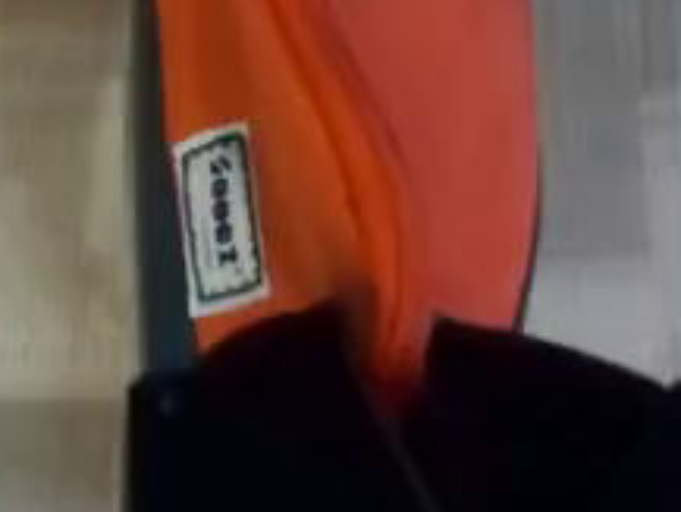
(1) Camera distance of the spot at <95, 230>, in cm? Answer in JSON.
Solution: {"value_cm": 26.8}
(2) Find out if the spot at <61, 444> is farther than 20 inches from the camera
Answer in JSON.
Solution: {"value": false}
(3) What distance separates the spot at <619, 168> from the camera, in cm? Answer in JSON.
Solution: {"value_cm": 29.9}
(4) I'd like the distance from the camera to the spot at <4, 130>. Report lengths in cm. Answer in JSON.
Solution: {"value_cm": 26.9}
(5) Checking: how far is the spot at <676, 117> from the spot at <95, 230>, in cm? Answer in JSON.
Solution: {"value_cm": 14.6}
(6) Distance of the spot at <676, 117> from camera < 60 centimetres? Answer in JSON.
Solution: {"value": true}
